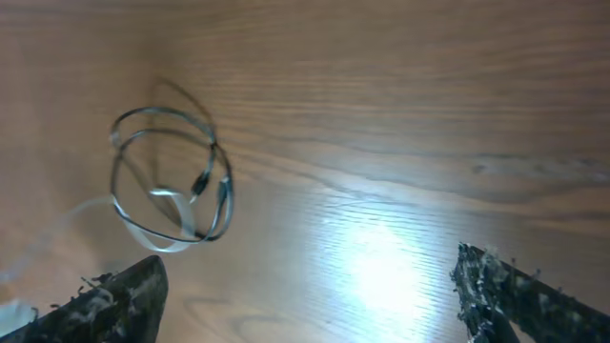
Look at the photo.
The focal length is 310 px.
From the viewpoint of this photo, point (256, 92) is 322 mm away.
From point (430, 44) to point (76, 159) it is 556 mm.
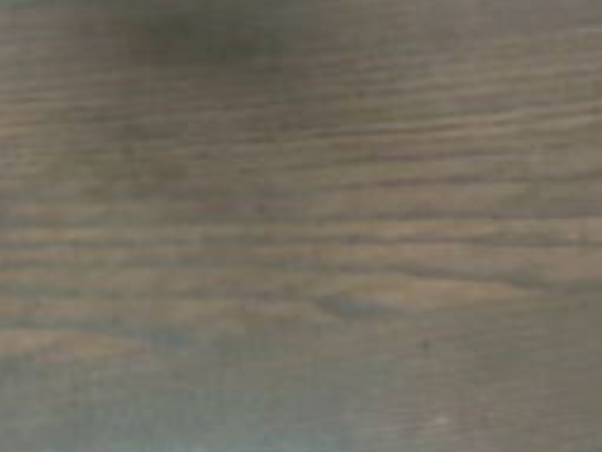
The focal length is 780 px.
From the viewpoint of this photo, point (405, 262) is 378 mm away.
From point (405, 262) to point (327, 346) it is 55 mm.
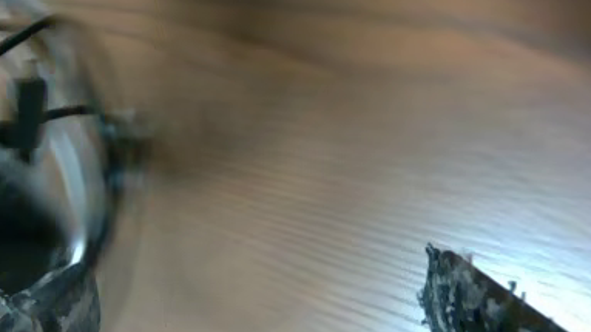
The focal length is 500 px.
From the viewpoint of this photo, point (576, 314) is 156 mm away.
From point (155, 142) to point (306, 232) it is 119 mm.
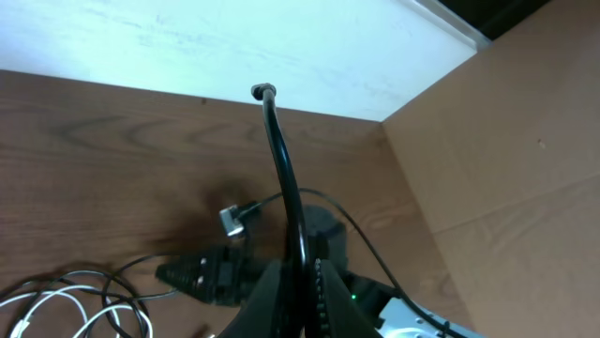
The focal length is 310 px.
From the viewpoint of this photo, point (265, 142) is 697 mm away.
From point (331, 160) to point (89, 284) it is 575 mm.
